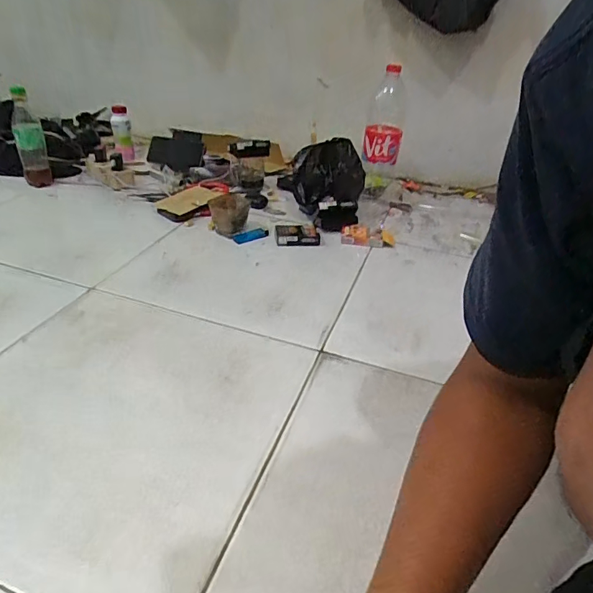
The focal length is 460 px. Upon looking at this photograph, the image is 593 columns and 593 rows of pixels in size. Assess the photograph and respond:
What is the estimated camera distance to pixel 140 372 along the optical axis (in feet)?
1.970

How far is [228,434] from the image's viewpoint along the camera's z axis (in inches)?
21.19

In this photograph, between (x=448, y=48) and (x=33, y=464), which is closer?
(x=33, y=464)

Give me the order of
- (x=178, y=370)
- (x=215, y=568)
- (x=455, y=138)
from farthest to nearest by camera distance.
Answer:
1. (x=455, y=138)
2. (x=178, y=370)
3. (x=215, y=568)

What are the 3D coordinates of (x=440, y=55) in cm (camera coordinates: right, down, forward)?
(31.5, -52.7, 100.3)

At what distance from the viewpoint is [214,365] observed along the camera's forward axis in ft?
2.047

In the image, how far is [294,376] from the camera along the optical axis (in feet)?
2.043

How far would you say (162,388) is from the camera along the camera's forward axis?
0.581 metres

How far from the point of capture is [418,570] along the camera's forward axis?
0.961 feet

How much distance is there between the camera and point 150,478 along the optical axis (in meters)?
0.472

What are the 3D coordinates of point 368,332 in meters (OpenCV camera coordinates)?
(0.111, 0.055, 0.704)

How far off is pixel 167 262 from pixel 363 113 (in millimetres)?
572

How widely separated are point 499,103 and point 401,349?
0.819 m

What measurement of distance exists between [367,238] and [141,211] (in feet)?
1.566

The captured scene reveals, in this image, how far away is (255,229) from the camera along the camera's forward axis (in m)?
0.937

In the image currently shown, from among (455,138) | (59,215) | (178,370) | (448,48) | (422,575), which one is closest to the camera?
(422,575)

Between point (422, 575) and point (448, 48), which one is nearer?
point (422, 575)

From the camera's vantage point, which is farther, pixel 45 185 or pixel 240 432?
pixel 45 185

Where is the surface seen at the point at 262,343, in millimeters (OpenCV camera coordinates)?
(-50, 68, 667)

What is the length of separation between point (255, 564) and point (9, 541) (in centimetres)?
22.3

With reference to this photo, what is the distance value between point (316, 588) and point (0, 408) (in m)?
0.402

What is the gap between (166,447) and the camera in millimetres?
510

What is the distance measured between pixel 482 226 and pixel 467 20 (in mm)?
457
